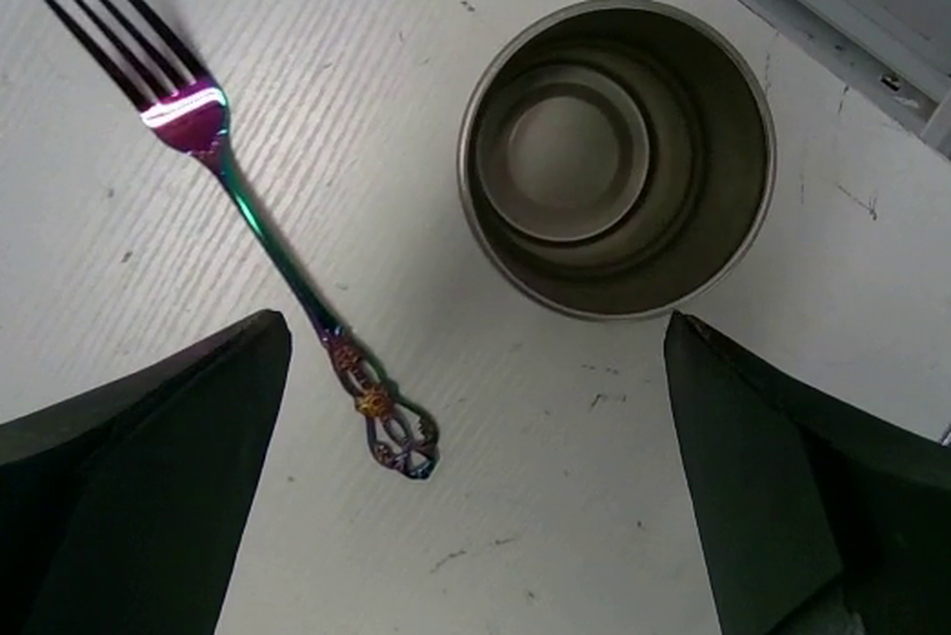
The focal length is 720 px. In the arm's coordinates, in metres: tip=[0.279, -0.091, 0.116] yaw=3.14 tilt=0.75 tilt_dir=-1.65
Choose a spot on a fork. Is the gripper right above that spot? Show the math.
Fork: at (164, 79)
Spot straight below the gripper: (469, 257)
Offset right in the image ≈ -0.100 m
Offset up in the image ≈ 0.061 m
Image right, in the arm's axes = (cos(yaw), sin(yaw)) = (cos(3.14), sin(3.14)) = (-1.000, 0.002)
Image up, in the arm's axes = (-sin(yaw), cos(yaw)) = (-0.002, -1.000)
Move = offset right × image right + offset up × image up = -0.100 × (-1.000, 0.002) + 0.061 × (-0.002, -1.000) = (0.100, -0.061) m
New position = tip + move = (0.279, -0.091) + (0.100, -0.061) = (0.379, -0.152) m
Distance to move = √(0.100² + (-0.061)²) = 0.117 m
Lined up (within 0.02 m)? 0.117 ≥ 0.02, so no
